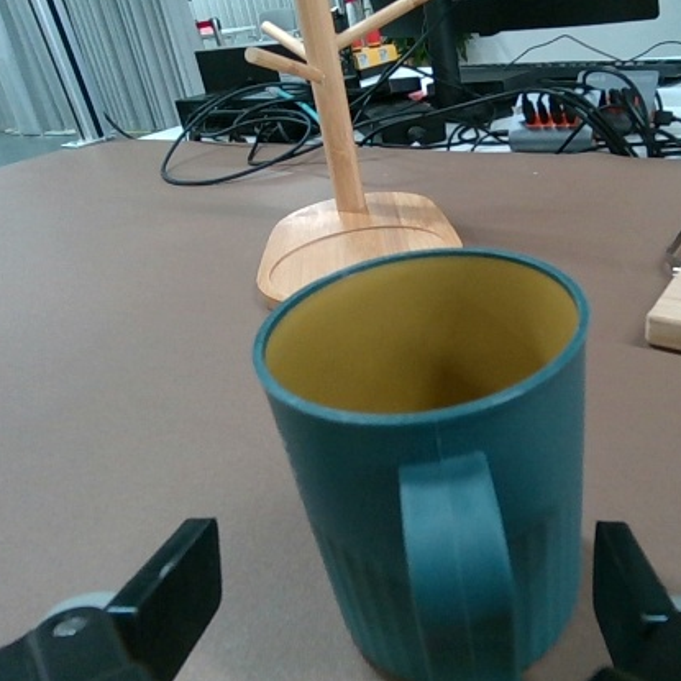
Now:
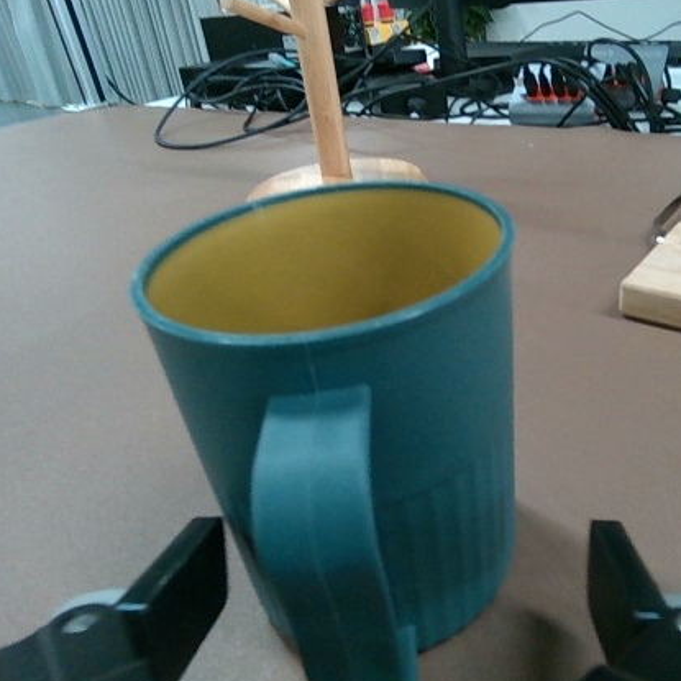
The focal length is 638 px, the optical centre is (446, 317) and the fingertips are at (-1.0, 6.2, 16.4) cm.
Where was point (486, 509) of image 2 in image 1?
[565, 548]
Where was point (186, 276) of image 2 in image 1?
[287, 347]
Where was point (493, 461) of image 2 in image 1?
[571, 505]
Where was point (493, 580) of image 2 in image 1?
[567, 609]
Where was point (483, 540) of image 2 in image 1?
[561, 575]
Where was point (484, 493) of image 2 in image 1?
[565, 534]
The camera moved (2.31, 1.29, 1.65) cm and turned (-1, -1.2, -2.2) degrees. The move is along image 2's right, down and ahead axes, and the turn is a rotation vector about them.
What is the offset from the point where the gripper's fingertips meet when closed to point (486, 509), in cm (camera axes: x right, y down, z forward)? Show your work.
In image 1: (565, 548)
Lens distortion: small
With the camera's turn undone = (565, 548) rotated by (1, 1.2, 2.2) degrees = (569, 541)
Parallax in x = 569 - 486 = 83 px
Pixels from centre = 569 - 446 = 123 px
Depth = (focal length * move right - pixels from centre * move ahead) / parallax = (638 * 2.31 - 123 * 1.65) / 83 = (1473.78 - 202.95) / 83 = 1270.83 / 83 = 15.3 cm
Right of the camera = (x - centre x) * depth / focal length = (486 - 446) * 15.3 / 638 = 1.0 cm
Down from the camera = (y - centre y) * depth / focal length = (509 - 317) * 15.3 / 638 = 4.6 cm
From the fingertips = (right, down, depth) - fingertips = (1.0, 4.6, 15.3) - (-1.0, 6.2, 16.4) = (2.0, -1.6, -1.1) cm
Is that point where the fingertips would close? maybe
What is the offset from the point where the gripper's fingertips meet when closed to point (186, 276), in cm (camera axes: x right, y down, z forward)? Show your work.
In image 1: (287, 347)
Lens distortion: small
With the camera's turn undone = (287, 347) rotated by (1, 1.2, 2.2) degrees = (300, 330)
Parallax in x = 300 - 186 = 114 px
Pixels from centre = 300 - 446 = -146 px
Depth = (focal length * move right - pixels from centre * move ahead) / parallax = (638 * 2.31 - (-146) * 1.65) / 114 = (1473.78 - (-240.9)) / 114 = 1714.68 / 114 = 15.0 cm
Right of the camera = (x - centre x) * depth / focal length = (186 - 446) * 15.0 / 638 = -6.1 cm
Down from the camera = (y - centre y) * depth / focal length = (276 - 317) * 15.0 / 638 = -1.0 cm
From the fingertips = (right, down, depth) - fingertips = (-6.1, -1.0, 15.0) - (-1.0, 6.2, 16.4) = (-5.1, -7.2, -1.4) cm
Is that point where the fingertips would close? no
